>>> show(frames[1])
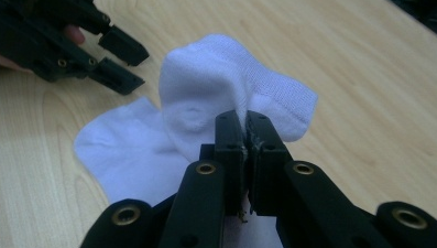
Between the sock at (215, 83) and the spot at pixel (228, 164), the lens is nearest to the spot at pixel (228, 164).
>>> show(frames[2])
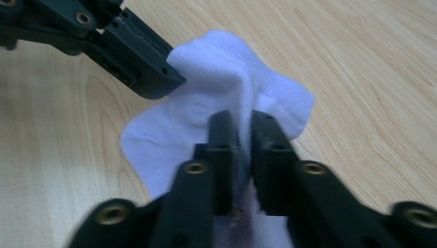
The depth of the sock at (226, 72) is 9.3 cm.
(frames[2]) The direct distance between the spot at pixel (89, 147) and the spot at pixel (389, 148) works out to 22.7 cm.
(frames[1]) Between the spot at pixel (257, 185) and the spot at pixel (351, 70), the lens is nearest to the spot at pixel (257, 185).
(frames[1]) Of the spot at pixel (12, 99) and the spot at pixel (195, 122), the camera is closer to the spot at pixel (195, 122).
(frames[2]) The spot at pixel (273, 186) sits 7.2 cm from the camera.
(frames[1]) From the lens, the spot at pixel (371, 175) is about 21.4 cm away.
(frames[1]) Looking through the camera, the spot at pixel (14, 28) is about 14.2 cm away.
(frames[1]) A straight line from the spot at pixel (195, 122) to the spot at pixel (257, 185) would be 4.5 cm long.
